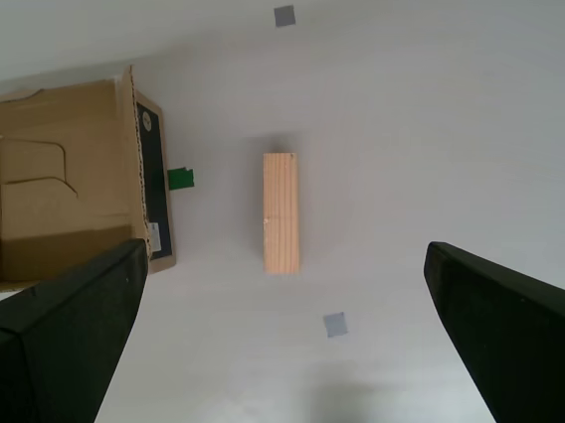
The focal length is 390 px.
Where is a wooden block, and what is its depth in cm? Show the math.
Position in the image: (281, 165)
Opposite edges: (281, 153), (281, 273)
Span in the image = 273 − 153 = 120 px
Actual span ≈ 12.5 cm
Depth = focal length × actual span / span in the image = 390 × 12.5 / 120 = 40.6 cm
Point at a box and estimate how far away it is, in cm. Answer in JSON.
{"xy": [38, 172], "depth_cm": 50.5}
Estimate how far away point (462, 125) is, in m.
0.437
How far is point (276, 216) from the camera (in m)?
0.403
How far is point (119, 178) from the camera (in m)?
0.486
